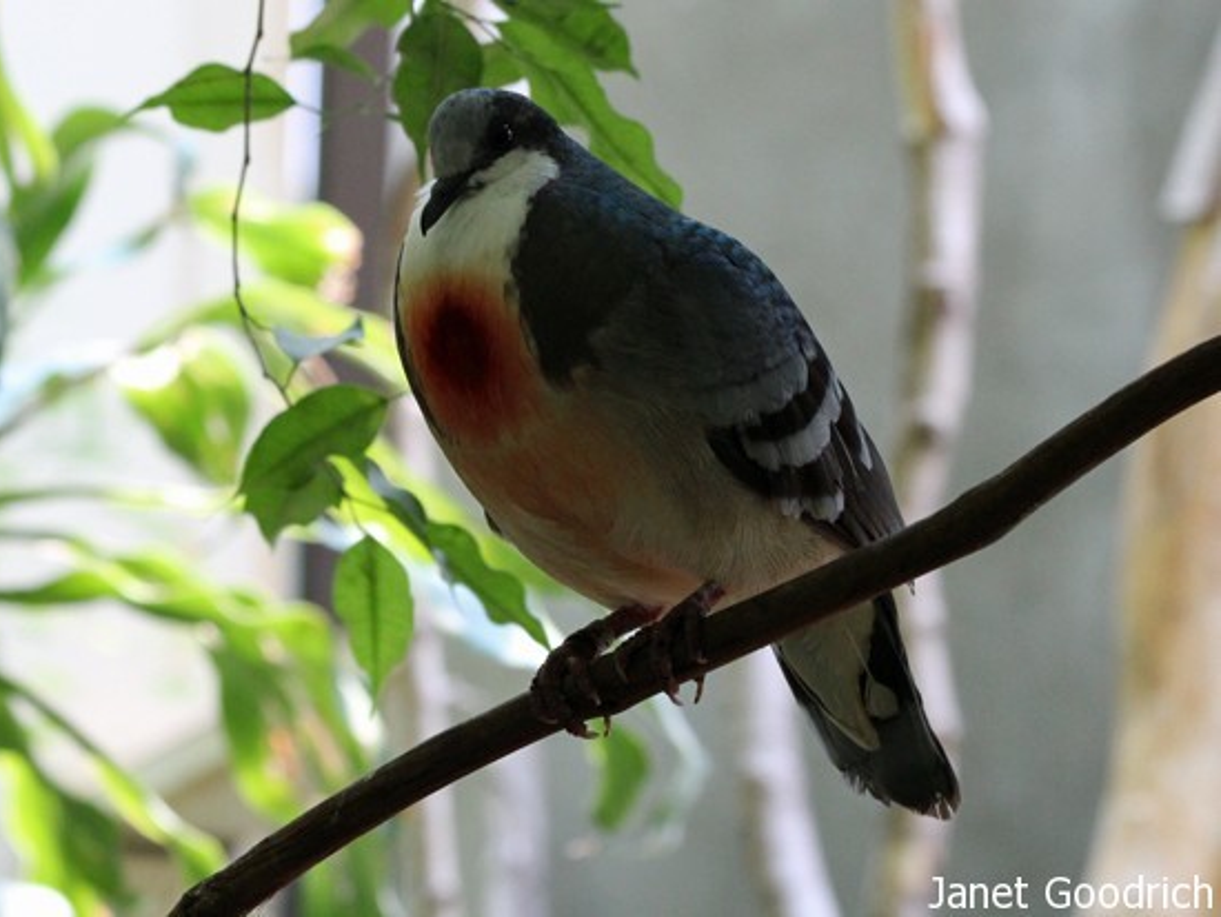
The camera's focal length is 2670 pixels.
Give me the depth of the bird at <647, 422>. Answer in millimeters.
Depth: 758 millimeters.
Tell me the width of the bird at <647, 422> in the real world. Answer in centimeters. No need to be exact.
11 centimeters wide.
